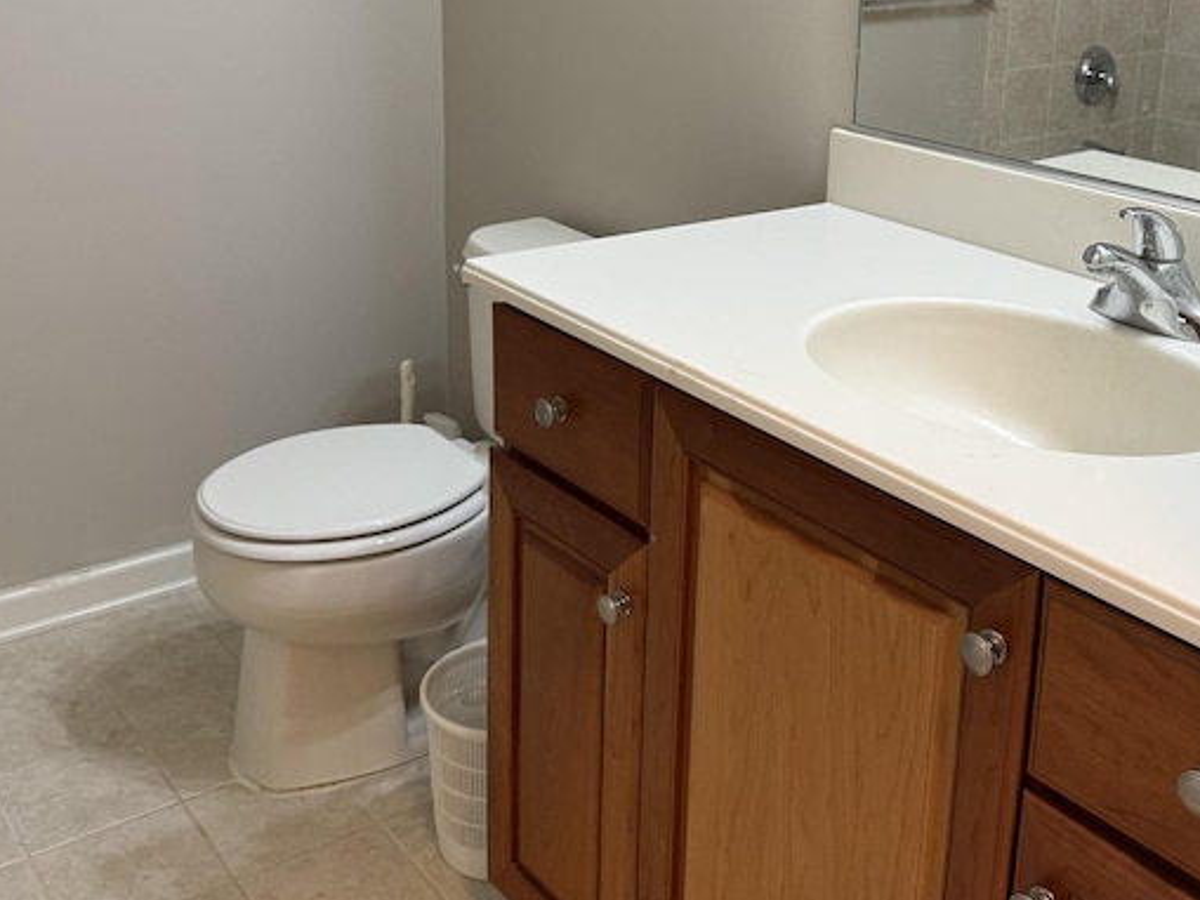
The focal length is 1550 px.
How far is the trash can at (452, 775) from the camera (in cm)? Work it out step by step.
Endpoints: (466, 643), (464, 878)
Real size ≈ 29.8 cm
Apparent size = √((466 − 464)² + (878 − 643)²) = 235 px
Distance from the camera = focal length × real size / apparent size = 1550 × 29.8 / 235 = 196.6 cm
